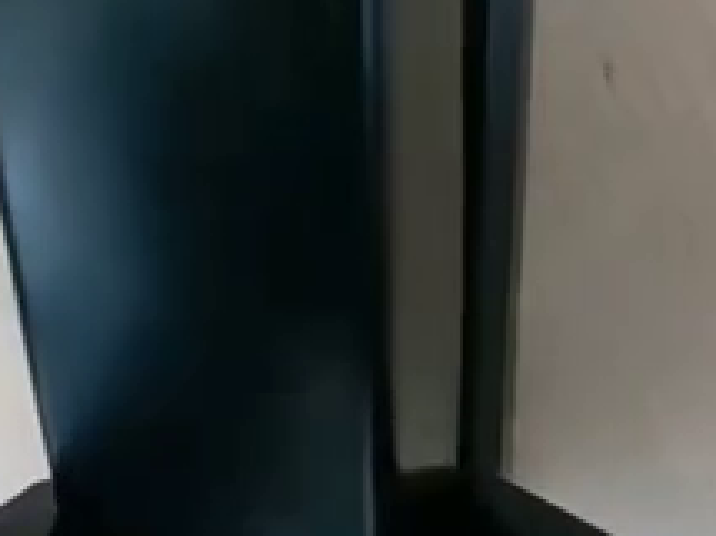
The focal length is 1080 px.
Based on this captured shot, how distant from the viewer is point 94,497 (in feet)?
0.284

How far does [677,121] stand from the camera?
9.3 centimetres

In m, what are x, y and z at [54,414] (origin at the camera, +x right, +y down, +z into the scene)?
(-0.025, 0.012, 0.085)

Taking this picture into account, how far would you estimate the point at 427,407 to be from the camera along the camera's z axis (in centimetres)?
8.6

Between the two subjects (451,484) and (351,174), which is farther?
(451,484)

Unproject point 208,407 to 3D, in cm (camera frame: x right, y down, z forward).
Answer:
(-1.2, 1.1, 8.1)

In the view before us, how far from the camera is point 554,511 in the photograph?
0.098 meters

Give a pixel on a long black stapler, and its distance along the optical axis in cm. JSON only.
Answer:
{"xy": [218, 224], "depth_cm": 7.6}

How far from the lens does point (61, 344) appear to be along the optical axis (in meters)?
0.082

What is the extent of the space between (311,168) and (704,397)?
45mm

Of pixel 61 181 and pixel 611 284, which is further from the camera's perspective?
pixel 611 284

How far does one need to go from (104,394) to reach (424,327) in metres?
0.025

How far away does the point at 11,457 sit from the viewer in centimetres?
11.5

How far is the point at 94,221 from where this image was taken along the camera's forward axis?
3.07 inches

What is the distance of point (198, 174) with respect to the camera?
0.246 ft

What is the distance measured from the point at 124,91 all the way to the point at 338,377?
0.082 feet

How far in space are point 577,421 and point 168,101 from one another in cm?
5.0
